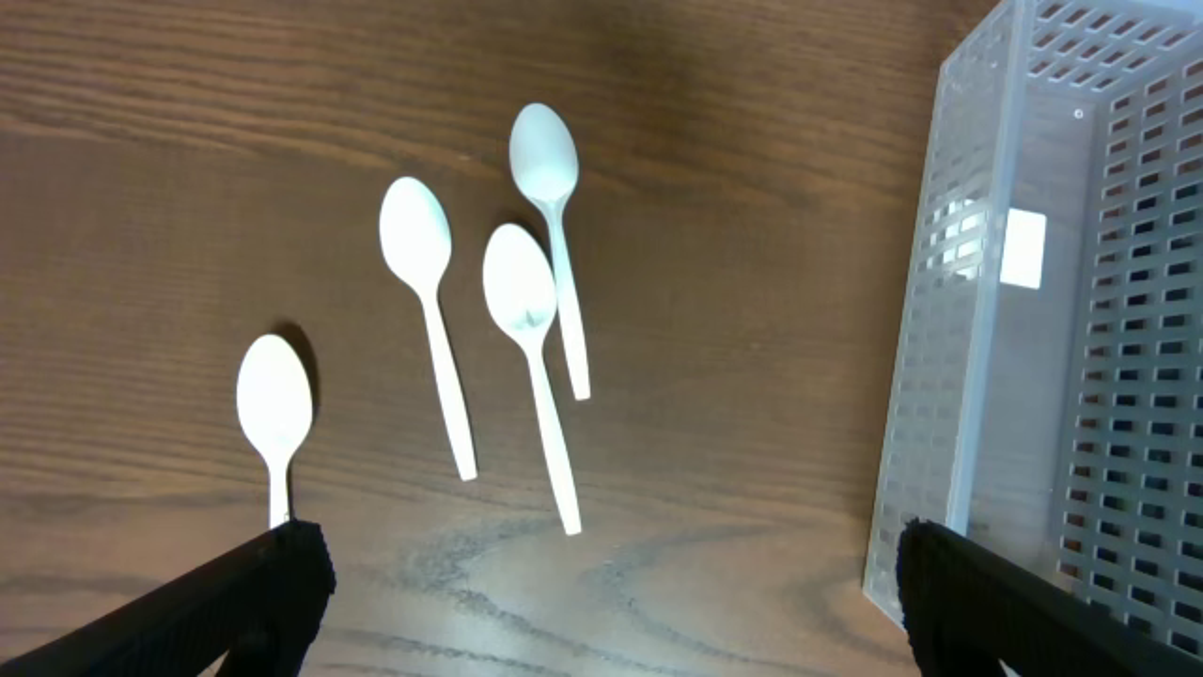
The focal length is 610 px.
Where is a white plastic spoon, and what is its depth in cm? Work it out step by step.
Pixel: (546, 168)
Edges: (532, 104), (589, 391)
Apparent size = sqrt((589 - 532)^2 + (391 - 104)^2) = 293 px
Real size ≈ 16.5 cm
Depth = focal length * real size / apparent size = 610 * 16.5 / 293 = 34.4 cm
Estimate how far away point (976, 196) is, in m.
0.289
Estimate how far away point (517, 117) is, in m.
0.345
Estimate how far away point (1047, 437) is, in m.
0.348
